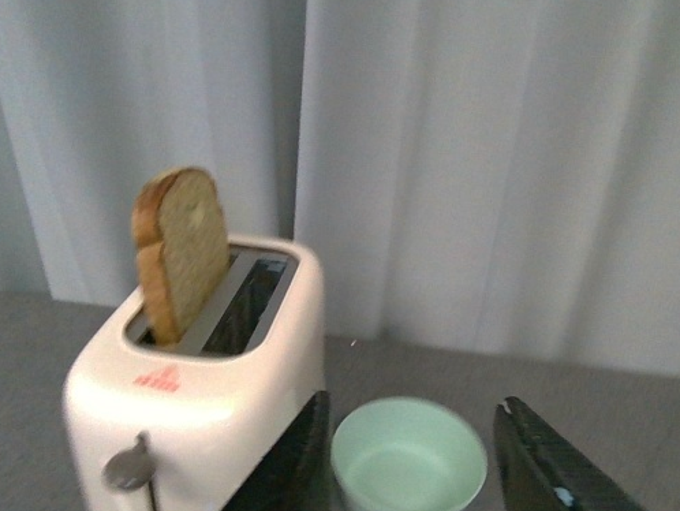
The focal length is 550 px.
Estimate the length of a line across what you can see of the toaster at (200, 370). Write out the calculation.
Real size: about 23.2 cm
Edge pixels: (86, 506), (305, 247)
Apparent size = sqrt((305 - 86)^2 + (506 - 247)^2) = 339 px
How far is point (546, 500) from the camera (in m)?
0.077
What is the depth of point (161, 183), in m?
0.330
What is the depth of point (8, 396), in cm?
50.6
